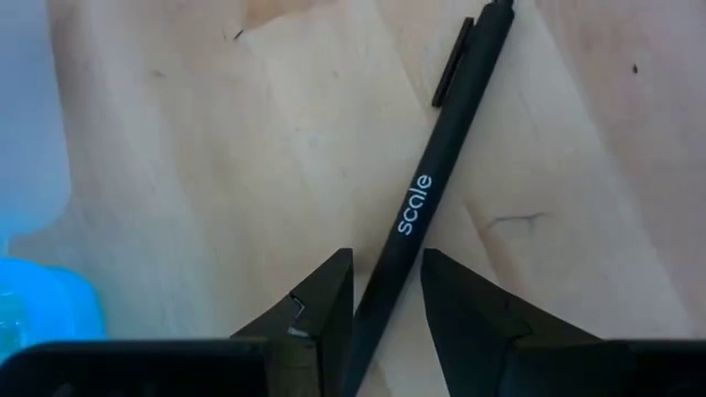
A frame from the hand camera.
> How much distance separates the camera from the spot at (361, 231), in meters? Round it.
0.11 m
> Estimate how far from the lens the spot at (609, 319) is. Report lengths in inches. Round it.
4 in
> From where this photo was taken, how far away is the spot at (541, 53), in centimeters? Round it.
11 cm
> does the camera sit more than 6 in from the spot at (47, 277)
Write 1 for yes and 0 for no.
0
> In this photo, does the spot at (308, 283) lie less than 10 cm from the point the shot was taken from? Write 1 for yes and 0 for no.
1
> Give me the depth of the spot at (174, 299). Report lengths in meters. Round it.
0.11 m
